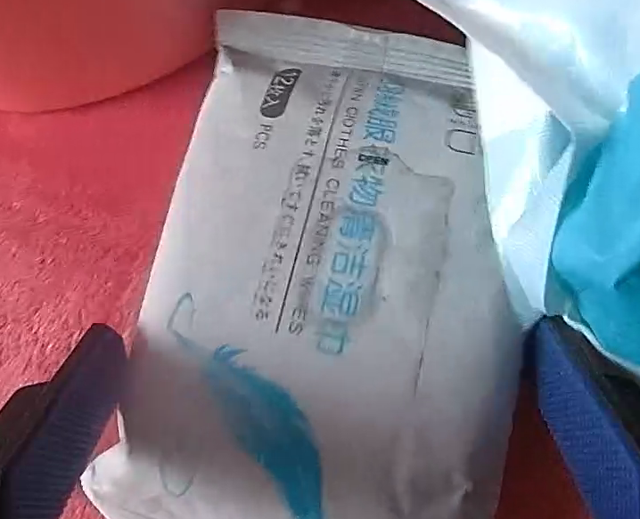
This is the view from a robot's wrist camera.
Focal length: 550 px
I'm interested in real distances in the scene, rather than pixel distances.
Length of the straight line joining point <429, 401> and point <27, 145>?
~13.2 centimeters
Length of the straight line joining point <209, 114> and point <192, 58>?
~3.1 centimeters
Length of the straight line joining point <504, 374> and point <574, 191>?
~4.3 centimeters
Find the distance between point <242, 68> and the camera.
Approximately 12.8 centimeters.
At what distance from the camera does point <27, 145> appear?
14.6 centimeters from the camera.
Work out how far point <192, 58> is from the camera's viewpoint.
It's 14.5 centimeters away.
